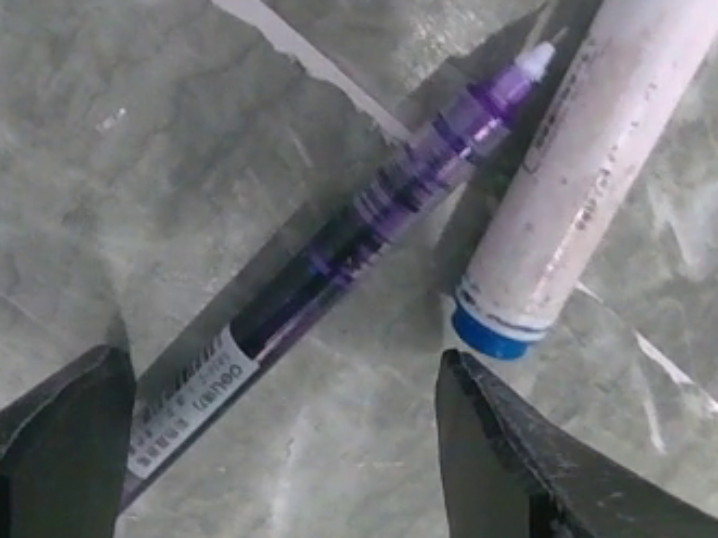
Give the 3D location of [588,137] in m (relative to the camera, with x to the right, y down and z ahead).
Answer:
(0.030, -0.017, 0.125)

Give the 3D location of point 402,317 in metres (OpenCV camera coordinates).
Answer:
(0.007, 0.008, 0.154)

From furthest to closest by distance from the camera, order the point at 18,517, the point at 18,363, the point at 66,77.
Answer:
the point at 18,363
the point at 66,77
the point at 18,517

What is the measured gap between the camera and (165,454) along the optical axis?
0.154m

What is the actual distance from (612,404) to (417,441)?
0.119 feet

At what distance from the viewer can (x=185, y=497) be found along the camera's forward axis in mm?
169

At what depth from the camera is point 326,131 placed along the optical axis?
0.438 ft

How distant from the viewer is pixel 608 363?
0.167m

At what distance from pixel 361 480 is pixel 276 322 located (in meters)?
0.047

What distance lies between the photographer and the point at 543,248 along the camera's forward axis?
13.3 centimetres

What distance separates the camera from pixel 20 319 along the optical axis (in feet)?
0.469

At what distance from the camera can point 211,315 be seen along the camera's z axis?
0.487 ft

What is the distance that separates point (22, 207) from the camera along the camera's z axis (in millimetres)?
133

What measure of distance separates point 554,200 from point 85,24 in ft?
0.219

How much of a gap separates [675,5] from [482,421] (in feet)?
0.187

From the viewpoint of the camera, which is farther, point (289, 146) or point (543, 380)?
point (543, 380)

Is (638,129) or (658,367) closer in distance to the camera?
(638,129)

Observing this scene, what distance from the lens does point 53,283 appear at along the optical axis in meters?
0.140

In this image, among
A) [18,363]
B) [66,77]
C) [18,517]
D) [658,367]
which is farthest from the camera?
[658,367]

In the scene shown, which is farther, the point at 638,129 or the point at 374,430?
the point at 374,430

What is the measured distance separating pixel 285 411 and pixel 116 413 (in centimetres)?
3.5

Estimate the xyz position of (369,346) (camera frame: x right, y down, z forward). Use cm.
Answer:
(0.2, 1.3, 15.7)

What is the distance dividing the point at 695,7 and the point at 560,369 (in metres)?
0.070
